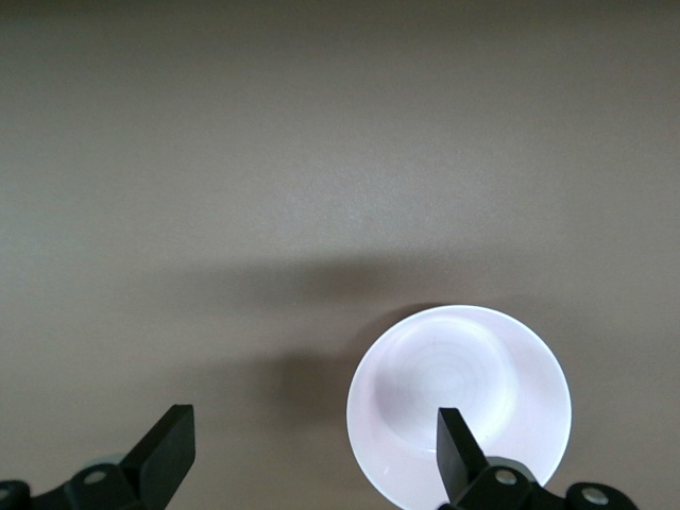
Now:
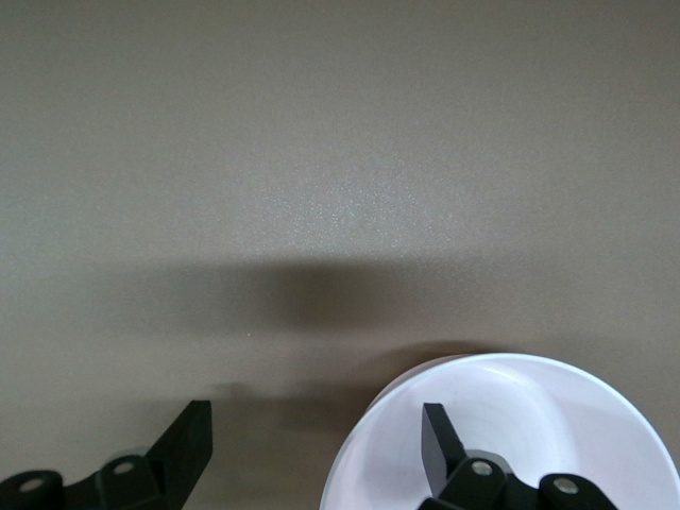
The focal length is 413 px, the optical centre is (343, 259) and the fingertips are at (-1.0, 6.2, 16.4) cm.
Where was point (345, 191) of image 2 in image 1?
[355, 205]
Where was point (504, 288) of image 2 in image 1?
[465, 266]
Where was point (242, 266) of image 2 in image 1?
[288, 258]
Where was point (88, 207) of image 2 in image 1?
[160, 223]
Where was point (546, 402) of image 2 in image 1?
[497, 342]
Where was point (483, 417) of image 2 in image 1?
[454, 353]
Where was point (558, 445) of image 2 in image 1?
[505, 371]
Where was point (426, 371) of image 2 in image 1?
[412, 322]
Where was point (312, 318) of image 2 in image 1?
[335, 293]
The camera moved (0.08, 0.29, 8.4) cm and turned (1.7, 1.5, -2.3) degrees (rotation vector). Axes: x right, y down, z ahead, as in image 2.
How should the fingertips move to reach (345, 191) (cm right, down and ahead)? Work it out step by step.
Same point in image 1: (355, 205)
Lens distortion: small
Corrected for the turn = (355, 205) rotated by (-1.7, -1.5, 2.3) degrees = (346, 218)
Disparity in y = 218 - 191 = 27 px
Pixels from centre = 218 - 259 = -41 px
Depth = (focal length * move down - pixels from centre * move ahead) / disparity = (413 * 0.29 - (-41) * 8.4) / 27 = (119.77 - (-344.4)) / 27 = 464.17 / 27 = 17.2 cm
Right of the camera = (x - centre x) * depth / focal length = (345 - 343) * 17.2 / 413 = 0.1 cm
Down from the camera = (y - centre y) * depth / focal length = (191 - 259) * 17.2 / 413 = -2.8 cm
From the fingertips = (right, down, depth) - fingertips = (0.1, -2.8, 17.2) - (-1.0, 6.2, 16.4) = (1.1, -9.0, 0.8) cm
Between the fingers? no
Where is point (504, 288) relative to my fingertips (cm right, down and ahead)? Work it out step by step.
Same point in image 1: (465, 266)
Lens distortion: small
Corrected for the turn = (465, 266) rotated by (-1.7, -1.5, 2.3) degrees = (453, 283)
Disparity in x = 453 - 504 = -51 px
Pixels from centre = 453 - 343 = 110 px
Depth = (focal length * move right - pixels from centre * move ahead) / disparity = (413 * 0.08 - 110 * 8.4) / (-51) = (33.04 - 924) / (-51) = -890.96 / (-51) = 17.5 cm
Right of the camera = (x - centre x) * depth / focal length = (504 - 343) * 17.5 / 413 = 6.8 cm
Down from the camera = (y - centre y) * depth / focal length = (288 - 259) * 17.5 / 413 = 1.2 cm
From the fingertips = (right, down, depth) - fingertips = (6.8, 1.2, 17.5) - (-1.0, 6.2, 16.4) = (7.8, -5.0, 1.1) cm
Between the fingers? no
